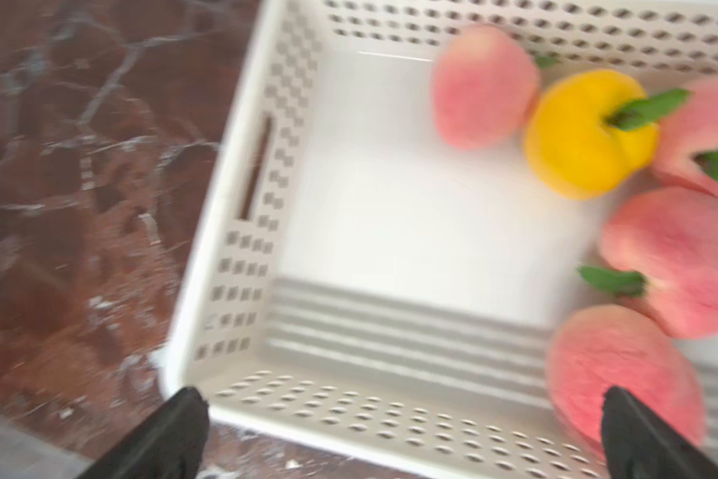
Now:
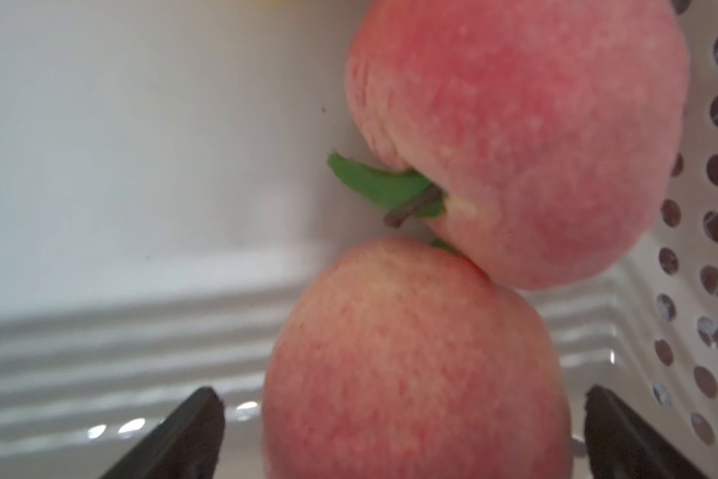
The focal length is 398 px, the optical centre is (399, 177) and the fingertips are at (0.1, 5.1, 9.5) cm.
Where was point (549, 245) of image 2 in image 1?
[696, 303]
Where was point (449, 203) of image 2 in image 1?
[650, 283]
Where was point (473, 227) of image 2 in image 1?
[660, 291]
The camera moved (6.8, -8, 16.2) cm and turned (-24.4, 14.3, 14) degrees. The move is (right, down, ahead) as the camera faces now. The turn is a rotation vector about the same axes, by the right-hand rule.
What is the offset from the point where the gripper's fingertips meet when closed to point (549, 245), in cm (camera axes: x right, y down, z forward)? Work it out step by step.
Match in image 1: (696, 303)
Lens distortion: small, but non-square pixels can throw off triangulation
Estimated depth ≈ 7.6 cm
Right of the camera = (x - centre x) · depth / focal length = (549 - 399) · 7.6 / 398 = 2.9 cm
Down from the camera = (y - centre y) · depth / focal length = (245 - 177) · 7.6 / 398 = 1.3 cm
Offset = (right, down, depth) - fingertips = (2.9, 1.3, 7.6) - (0.1, 5.1, 9.5) = (2.8, -3.8, -1.9) cm
Is that point where the fingertips would close? no
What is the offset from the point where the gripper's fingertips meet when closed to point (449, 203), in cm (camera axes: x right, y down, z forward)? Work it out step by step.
Match in image 1: (650, 283)
Lens distortion: small, but non-square pixels can throw off triangulation
Estimated depth ≈ 8.4 cm
Right of the camera = (x - centre x) · depth / focal length = (449 - 399) · 8.4 / 398 = 1.1 cm
Down from the camera = (y - centre y) · depth / focal length = (203 - 177) · 8.4 / 398 = 0.5 cm
Offset = (right, down, depth) - fingertips = (1.1, 0.5, 8.4) - (0.1, 5.1, 9.5) = (1.0, -4.6, -1.1) cm
Is that point where the fingertips would close? no
